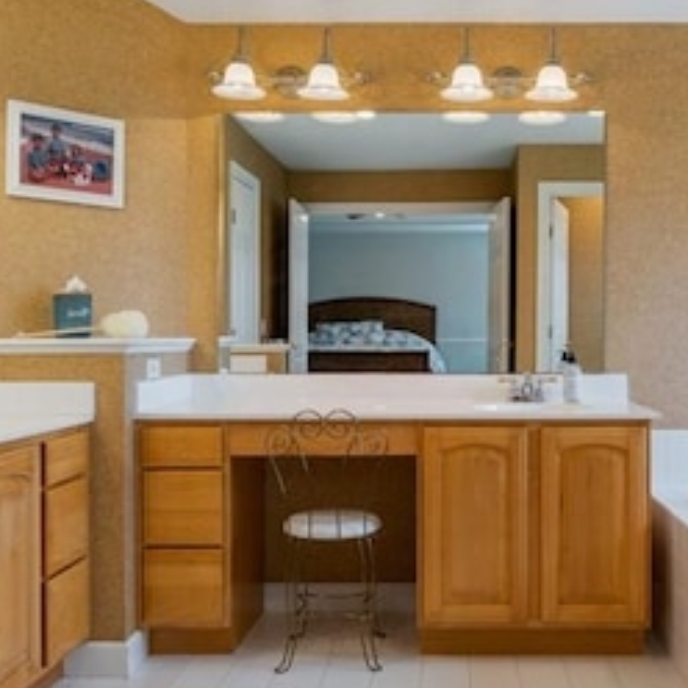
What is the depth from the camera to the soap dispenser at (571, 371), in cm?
312.1
